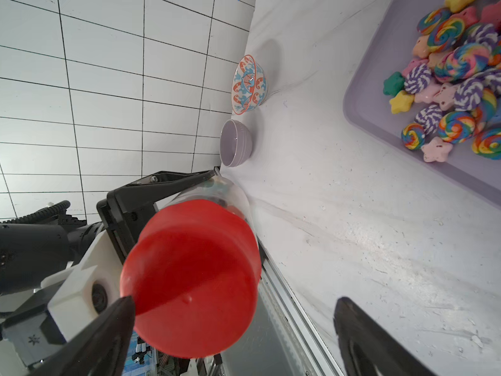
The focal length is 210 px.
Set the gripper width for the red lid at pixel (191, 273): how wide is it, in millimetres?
~59 millimetres

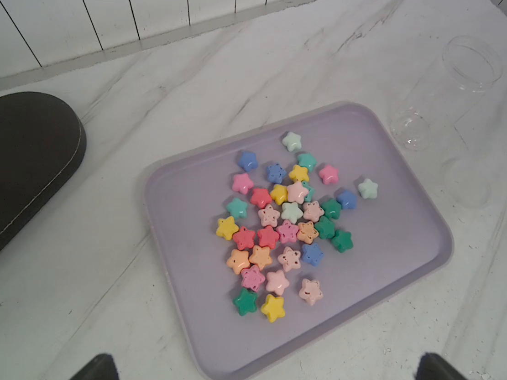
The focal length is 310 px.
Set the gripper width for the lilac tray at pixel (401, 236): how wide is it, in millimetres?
~215 millimetres

